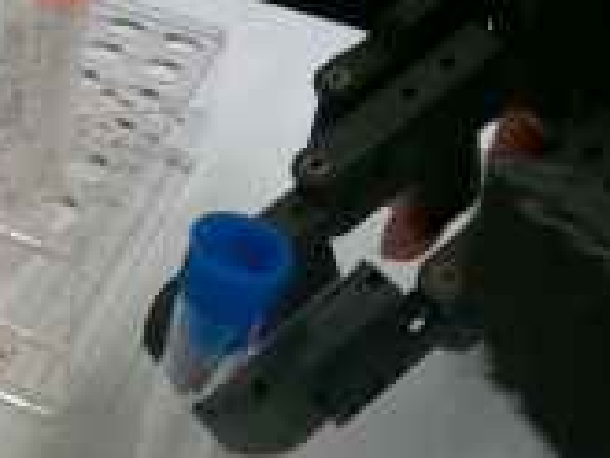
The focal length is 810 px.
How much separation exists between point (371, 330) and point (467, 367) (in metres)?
0.194

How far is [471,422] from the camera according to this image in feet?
0.996

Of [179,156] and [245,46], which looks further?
[245,46]

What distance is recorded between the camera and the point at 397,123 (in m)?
0.169

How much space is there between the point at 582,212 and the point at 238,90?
0.364 m

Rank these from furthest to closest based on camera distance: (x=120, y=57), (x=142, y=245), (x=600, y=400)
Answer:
1. (x=142, y=245)
2. (x=120, y=57)
3. (x=600, y=400)

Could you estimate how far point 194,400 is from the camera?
149 millimetres

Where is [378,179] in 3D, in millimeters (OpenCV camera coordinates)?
(14, -11, 175)

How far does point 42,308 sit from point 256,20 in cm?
33.0

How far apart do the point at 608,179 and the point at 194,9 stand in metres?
0.397

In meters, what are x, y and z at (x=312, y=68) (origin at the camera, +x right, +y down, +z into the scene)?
(0.002, -0.095, 0.479)

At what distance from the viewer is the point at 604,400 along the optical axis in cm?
8.3

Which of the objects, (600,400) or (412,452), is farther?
(412,452)

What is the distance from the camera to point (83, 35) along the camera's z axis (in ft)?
0.801

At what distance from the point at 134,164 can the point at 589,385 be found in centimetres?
19.1

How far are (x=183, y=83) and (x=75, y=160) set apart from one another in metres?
0.067

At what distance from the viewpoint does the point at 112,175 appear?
24.6 cm

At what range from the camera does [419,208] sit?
0.191m

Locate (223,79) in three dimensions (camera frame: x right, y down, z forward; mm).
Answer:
(-46, -83, 444)

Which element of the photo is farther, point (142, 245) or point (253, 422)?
point (142, 245)

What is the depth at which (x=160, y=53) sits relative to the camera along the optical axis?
1.014 feet

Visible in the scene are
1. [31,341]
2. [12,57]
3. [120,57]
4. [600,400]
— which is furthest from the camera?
[120,57]

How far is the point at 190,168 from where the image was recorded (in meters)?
0.371
